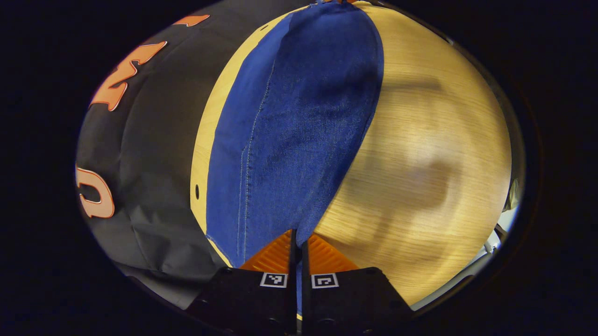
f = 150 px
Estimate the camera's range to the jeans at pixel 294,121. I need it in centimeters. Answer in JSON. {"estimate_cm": 15}
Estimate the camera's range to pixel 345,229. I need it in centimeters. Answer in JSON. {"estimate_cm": 12}
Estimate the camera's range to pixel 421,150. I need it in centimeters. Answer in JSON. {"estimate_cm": 8}
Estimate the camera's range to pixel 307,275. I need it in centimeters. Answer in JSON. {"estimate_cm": 7}
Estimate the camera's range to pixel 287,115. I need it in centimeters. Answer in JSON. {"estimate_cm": 16}
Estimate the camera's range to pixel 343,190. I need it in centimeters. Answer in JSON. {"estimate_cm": 12}
